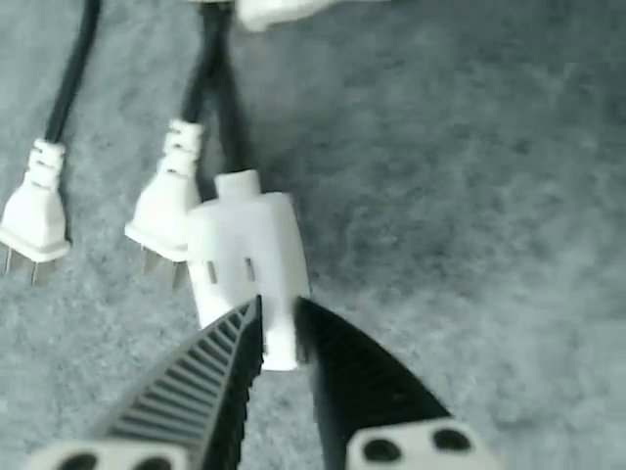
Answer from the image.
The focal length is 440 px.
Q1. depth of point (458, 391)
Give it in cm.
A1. The camera is 14.4 centimeters from point (458, 391).

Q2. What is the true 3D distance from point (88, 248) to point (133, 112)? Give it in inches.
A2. 2.2 inches

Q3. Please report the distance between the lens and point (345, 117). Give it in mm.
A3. Close to 129 millimeters.

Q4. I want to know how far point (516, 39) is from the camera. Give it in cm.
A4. Maybe 11.4 centimeters.

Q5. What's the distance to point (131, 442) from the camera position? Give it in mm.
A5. Depth: 77 millimeters.

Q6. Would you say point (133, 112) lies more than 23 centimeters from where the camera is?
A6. Nope

